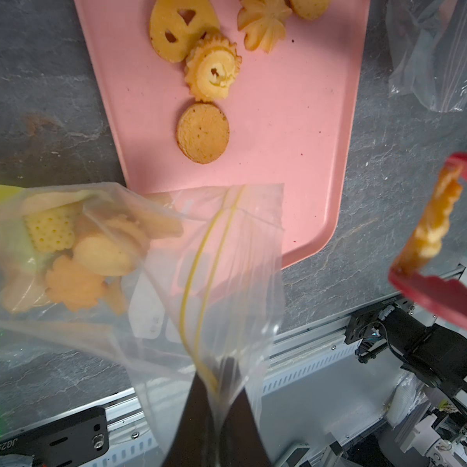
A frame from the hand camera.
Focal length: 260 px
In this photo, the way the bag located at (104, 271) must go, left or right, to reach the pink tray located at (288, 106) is right.
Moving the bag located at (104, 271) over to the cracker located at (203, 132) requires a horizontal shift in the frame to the right.
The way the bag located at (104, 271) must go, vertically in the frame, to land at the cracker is up.
